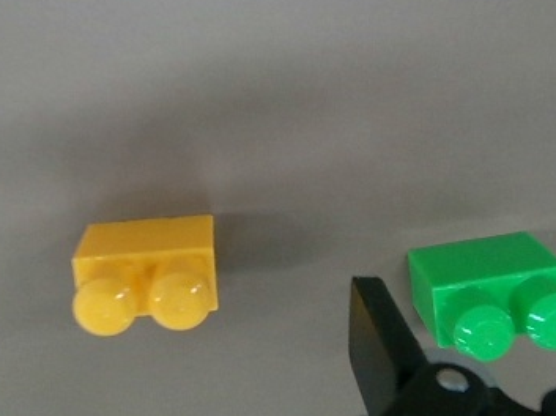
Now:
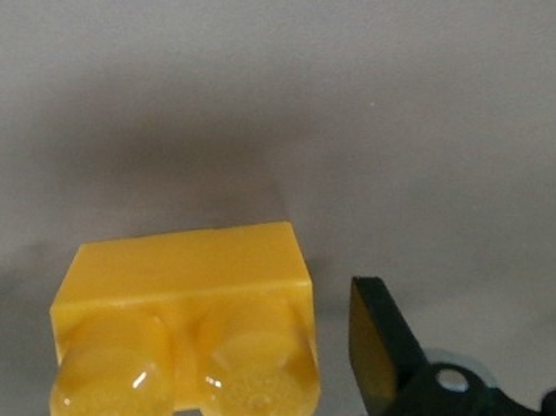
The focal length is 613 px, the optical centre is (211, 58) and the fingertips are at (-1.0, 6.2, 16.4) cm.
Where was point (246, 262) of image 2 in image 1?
[182, 237]
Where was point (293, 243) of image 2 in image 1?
[210, 227]
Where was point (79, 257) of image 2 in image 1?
[88, 232]
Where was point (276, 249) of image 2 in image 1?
[199, 230]
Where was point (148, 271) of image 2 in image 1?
[127, 241]
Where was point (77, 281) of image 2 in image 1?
[88, 244]
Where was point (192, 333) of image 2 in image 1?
[148, 274]
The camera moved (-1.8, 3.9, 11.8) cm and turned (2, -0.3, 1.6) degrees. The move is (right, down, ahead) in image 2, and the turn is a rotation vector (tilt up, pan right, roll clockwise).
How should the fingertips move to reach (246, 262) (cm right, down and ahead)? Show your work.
Match in image 1: (182, 237)
Lens distortion: small
With the camera's turn undone = (182, 237) rotated by (-2, 0.3, -1.6) degrees = (190, 261)
Shift in x = 190 - 246 = -56 px
Pixels from centre = 190 - 211 = -21 px
Depth = (focal length × move right - pixels from centre × move ahead) / shift = (613 × (-1.8) - (-21) × 11.8) / (-56) = (-1103.4 - (-247.8)) / (-56) = -855.6 / (-56) = 15.3 cm
Right of the camera = (x - centre x) × depth / focal length = (246 - 211) × 15.3 / 613 = 0.9 cm
Down from the camera = (y - centre y) × depth / focal length = (262 - 58) × 15.3 / 613 = 5.1 cm
Offset = (right, down, depth) - fingertips = (0.9, 5.1, 15.3) - (-1.0, 6.2, 16.4) = (1.9, -1.1, -1.1) cm
Between the fingers? maybe
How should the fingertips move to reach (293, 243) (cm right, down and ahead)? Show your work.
Match in image 1: (210, 227)
Lens distortion: small
With the camera's turn undone = (210, 227) rotated by (-2, 0.3, -1.6) degrees = (218, 250)
Shift in x = 218 - 293 = -75 px
Pixels from centre = 218 - 211 = 7 px
Depth = (focal length × move right - pixels from centre × move ahead) / shift = (613 × (-1.8) - 7 × 11.8) / (-75) = (-1103.4 - 82.6) / (-75) = -1186 / (-75) = 15.8 cm
Right of the camera = (x - centre x) × depth / focal length = (293 - 211) × 15.8 / 613 = 2.1 cm
Down from the camera = (y - centre y) × depth / focal length = (243 - 58) × 15.8 / 613 = 4.8 cm
Offset = (right, down, depth) - fingertips = (2.1, 4.8, 15.8) - (-1.0, 6.2, 16.4) = (3.1, -1.4, -0.6) cm
Between the fingers? maybe
